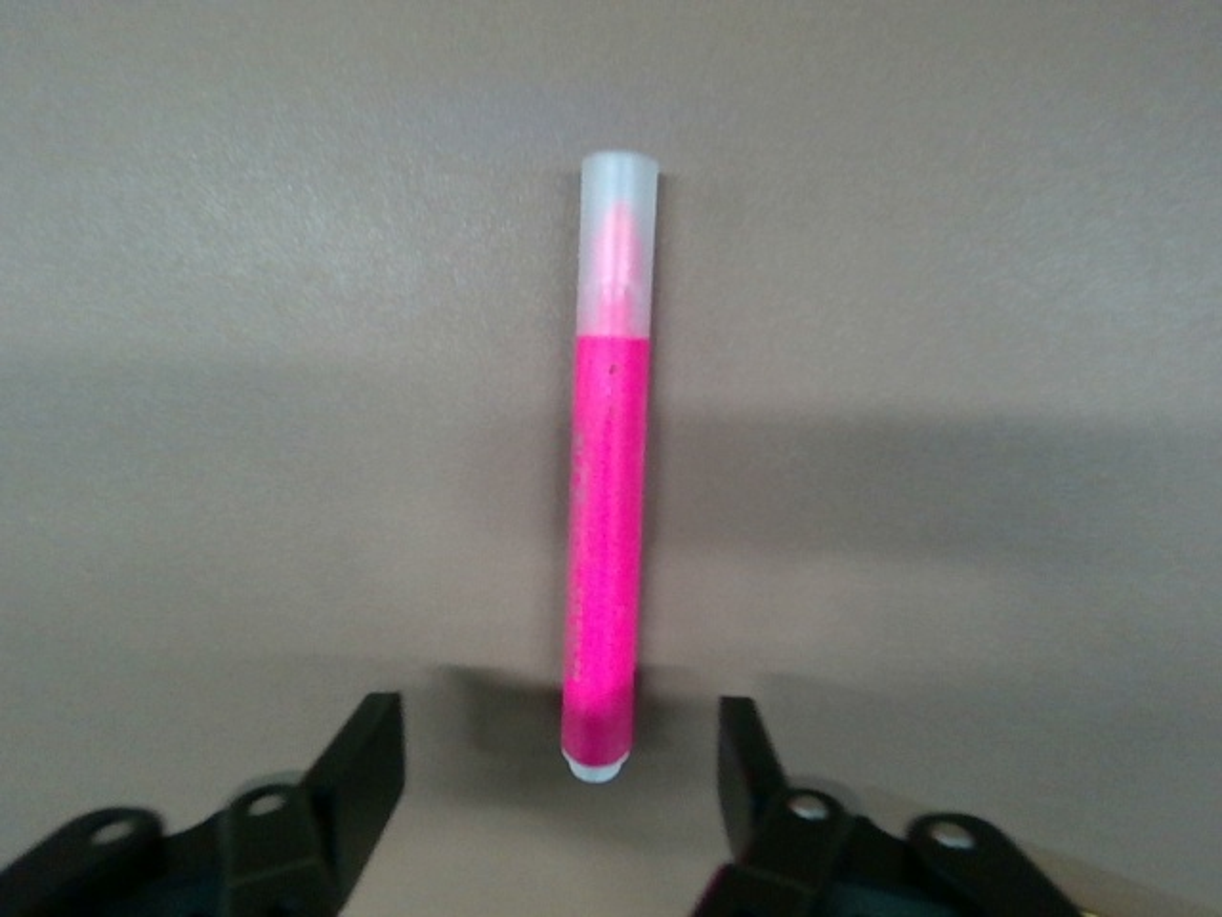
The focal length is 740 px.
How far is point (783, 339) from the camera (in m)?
0.158
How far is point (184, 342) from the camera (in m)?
0.164
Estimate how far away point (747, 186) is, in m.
0.153
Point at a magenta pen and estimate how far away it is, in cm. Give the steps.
Pixel: (617, 180)
Opposite edges: (594, 782), (620, 152)
Apparent size = √((620 − 594)² + (782 − 152)²) = 631 px
Actual size ≈ 13.2 cm
Distance = focal length × actual size / apparent size = 740 × 13.2 / 631 = 15.5 cm
